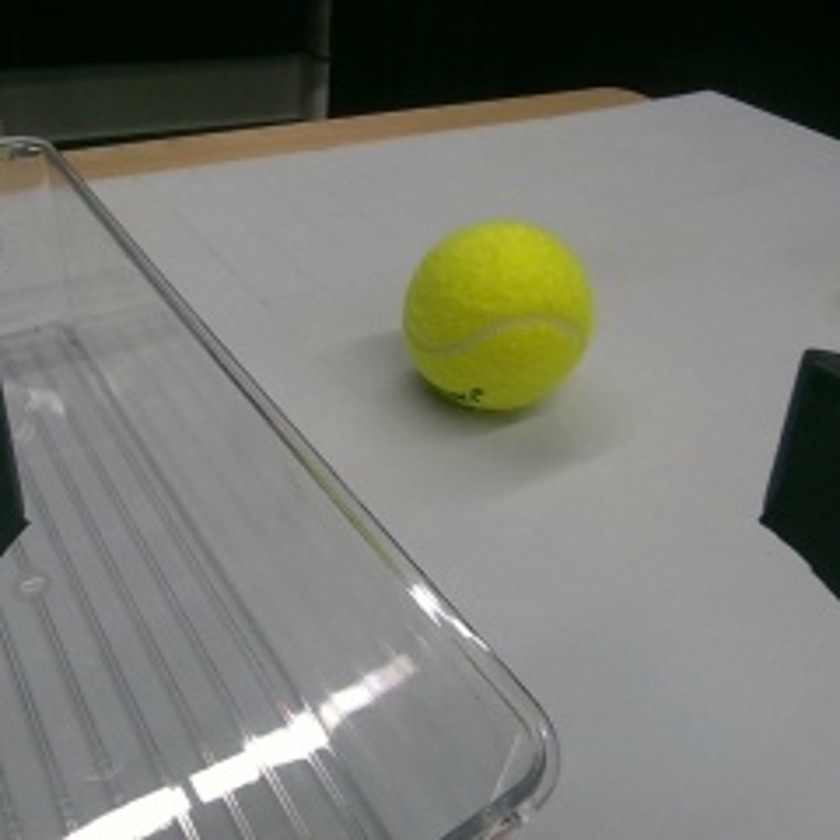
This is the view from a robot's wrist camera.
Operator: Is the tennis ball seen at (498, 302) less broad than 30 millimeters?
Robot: no
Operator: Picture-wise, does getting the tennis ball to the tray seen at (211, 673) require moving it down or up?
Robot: down
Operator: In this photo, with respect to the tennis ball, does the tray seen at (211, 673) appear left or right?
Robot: left
